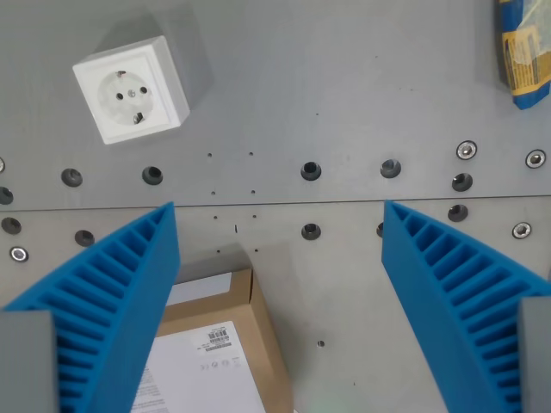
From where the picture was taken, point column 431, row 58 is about 419 mm away.
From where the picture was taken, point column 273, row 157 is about 455 mm away.
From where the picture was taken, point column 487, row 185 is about 470 mm away.
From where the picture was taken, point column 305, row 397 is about 575 mm away.
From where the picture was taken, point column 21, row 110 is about 437 mm away.
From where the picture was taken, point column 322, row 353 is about 548 mm away.
